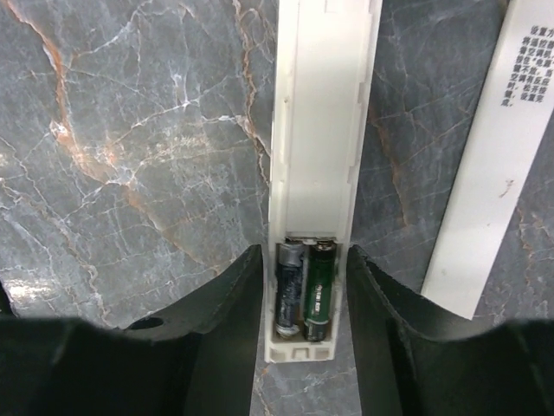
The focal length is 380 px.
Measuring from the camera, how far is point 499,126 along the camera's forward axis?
0.134m

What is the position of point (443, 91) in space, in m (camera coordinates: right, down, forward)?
(0.062, -0.043, 0.133)

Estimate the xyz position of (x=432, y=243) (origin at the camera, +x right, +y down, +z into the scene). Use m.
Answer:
(0.069, 0.016, 0.159)

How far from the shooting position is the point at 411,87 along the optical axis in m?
0.133

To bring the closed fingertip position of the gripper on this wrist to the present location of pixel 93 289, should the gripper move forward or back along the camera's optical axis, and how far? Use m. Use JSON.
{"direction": "forward", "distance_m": 0.020}

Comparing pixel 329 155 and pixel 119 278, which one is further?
pixel 119 278

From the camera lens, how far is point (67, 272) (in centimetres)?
16.6

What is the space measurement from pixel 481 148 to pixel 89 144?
0.148 metres

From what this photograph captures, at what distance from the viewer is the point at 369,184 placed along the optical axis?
148 millimetres

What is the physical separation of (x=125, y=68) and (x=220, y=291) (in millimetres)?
86

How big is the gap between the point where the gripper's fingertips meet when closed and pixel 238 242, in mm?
29

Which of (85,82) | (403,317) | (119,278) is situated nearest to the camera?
(403,317)

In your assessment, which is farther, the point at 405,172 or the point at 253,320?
the point at 405,172

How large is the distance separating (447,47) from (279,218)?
0.085 m

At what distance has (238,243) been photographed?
0.524 feet

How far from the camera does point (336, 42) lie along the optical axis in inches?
4.18

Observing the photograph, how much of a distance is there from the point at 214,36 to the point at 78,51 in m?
0.046

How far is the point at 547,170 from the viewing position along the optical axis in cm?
14.5

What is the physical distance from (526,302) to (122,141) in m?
0.194

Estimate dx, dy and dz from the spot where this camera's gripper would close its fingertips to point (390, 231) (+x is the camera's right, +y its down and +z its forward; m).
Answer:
(0.037, -0.007, 0.008)

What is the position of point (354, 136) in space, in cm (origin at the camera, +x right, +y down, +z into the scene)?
(2.5, -2.3, 11.7)

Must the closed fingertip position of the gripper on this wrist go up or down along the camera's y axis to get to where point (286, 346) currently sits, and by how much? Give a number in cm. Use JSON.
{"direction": "down", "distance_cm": 3.9}

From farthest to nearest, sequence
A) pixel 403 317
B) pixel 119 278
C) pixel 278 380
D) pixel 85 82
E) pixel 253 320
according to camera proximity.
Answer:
pixel 278 380 → pixel 119 278 → pixel 85 82 → pixel 253 320 → pixel 403 317

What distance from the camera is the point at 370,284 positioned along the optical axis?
99 mm

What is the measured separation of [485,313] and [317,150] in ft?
0.414

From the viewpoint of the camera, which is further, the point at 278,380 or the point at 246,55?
the point at 278,380

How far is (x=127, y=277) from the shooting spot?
0.547 ft
